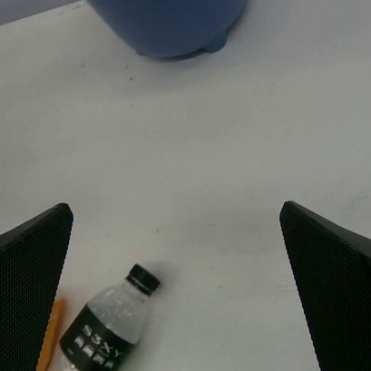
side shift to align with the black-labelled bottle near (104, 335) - 66 mm left.
